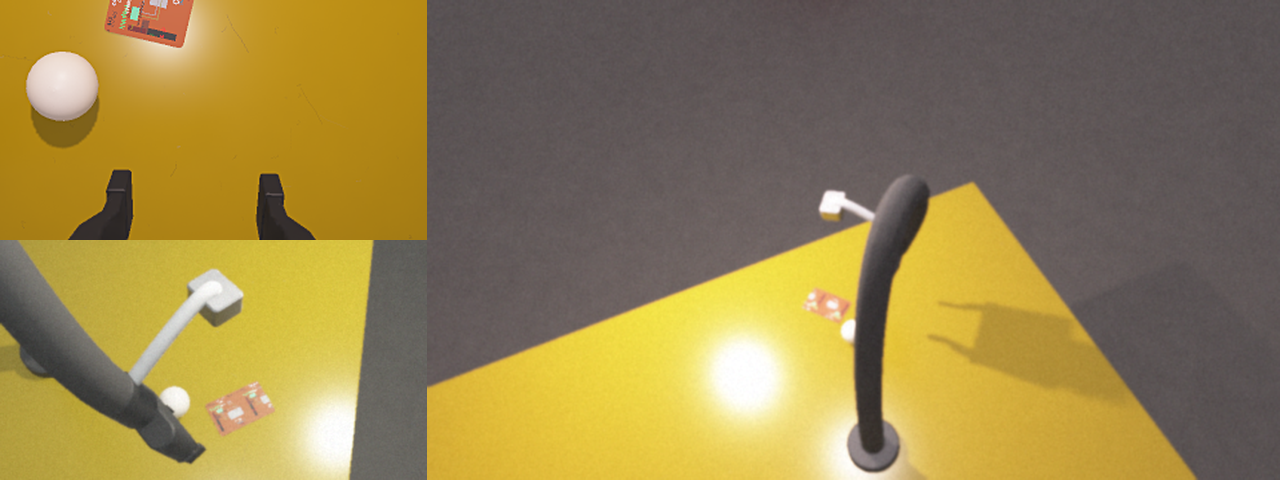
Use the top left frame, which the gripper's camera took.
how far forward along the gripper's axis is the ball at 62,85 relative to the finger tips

Approx. 2.9 inches.

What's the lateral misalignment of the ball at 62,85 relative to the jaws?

3.0 inches to the left.

